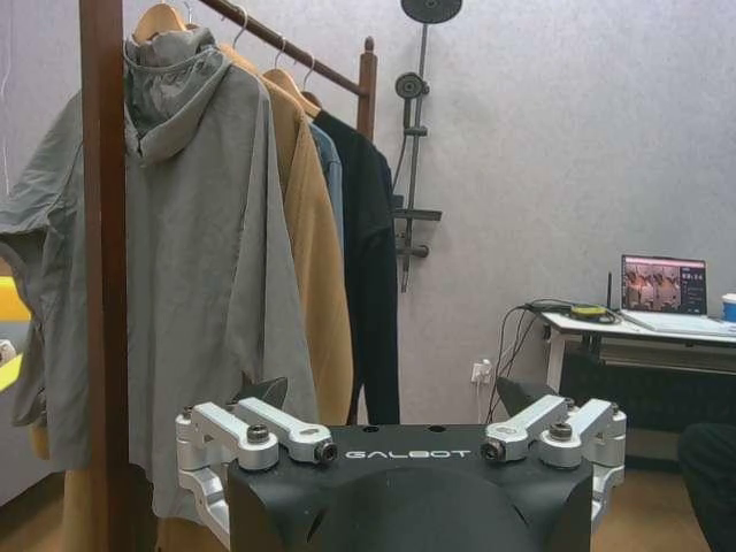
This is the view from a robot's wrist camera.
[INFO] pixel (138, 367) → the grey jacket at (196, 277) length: 0.17 meters
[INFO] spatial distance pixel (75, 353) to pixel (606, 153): 2.12 meters
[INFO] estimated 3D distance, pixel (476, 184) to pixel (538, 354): 0.84 meters
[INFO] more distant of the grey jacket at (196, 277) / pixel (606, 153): Pixel (606, 153)
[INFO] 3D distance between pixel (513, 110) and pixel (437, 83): 0.36 meters
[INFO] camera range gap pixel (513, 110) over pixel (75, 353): 1.37 meters
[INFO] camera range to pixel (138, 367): 0.68 meters
